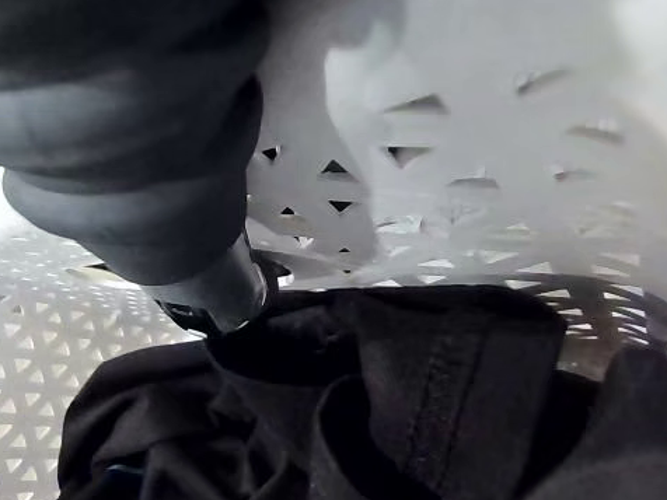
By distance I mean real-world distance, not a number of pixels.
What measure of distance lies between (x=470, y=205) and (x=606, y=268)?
0.04 meters

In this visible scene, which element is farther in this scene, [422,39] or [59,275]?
[59,275]

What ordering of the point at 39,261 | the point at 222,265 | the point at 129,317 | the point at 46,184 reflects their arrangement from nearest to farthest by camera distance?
the point at 46,184 → the point at 222,265 → the point at 39,261 → the point at 129,317

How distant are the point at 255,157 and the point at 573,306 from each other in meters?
0.10

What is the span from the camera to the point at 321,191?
8.8 cm

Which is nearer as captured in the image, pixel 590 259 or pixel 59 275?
pixel 590 259

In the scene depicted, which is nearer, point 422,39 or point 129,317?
point 422,39

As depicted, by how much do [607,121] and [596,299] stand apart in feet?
0.21

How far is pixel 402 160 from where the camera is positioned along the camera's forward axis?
0.261 feet

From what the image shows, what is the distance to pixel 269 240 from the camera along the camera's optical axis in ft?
0.36

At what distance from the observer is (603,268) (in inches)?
4.15

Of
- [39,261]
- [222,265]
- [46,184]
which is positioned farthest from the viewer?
[39,261]

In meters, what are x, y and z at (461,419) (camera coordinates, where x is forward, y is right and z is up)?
(0.097, 0.028, -0.037)

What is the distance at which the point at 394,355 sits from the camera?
101 millimetres

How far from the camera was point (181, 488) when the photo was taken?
16.0 cm

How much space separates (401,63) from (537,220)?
0.05m

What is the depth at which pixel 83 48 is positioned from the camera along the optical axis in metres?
0.04

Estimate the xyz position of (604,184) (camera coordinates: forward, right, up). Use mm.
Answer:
(79, 46, 11)

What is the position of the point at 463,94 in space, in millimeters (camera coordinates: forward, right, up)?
(65, 19, 23)

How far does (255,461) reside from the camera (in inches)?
5.76

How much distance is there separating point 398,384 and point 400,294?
2.9 centimetres

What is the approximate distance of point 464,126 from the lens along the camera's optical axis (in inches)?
2.78

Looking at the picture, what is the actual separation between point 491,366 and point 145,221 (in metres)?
0.08
